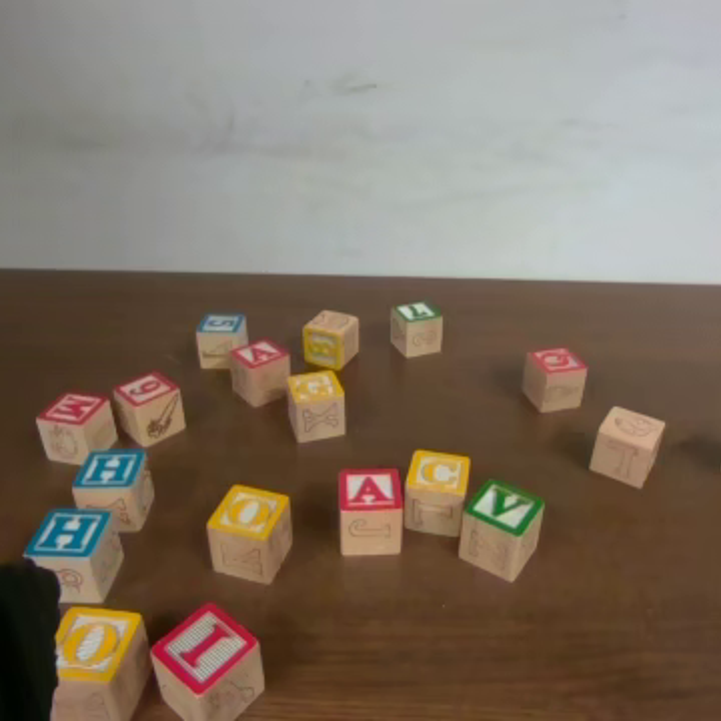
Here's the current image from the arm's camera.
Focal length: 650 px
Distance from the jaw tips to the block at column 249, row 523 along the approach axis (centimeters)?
~17 centimeters.
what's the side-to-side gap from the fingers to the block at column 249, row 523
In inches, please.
2 inches to the left.
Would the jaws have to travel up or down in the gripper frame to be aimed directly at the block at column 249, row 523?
Down.
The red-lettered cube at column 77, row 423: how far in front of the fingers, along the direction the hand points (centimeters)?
~24 centimeters.
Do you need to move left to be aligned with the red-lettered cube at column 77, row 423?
Yes.
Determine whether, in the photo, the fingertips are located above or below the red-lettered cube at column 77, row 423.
Below.
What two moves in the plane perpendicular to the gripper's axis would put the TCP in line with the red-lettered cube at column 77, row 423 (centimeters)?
17 centimeters to the left, 12 centimeters down.
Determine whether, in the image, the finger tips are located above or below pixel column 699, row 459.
Below.
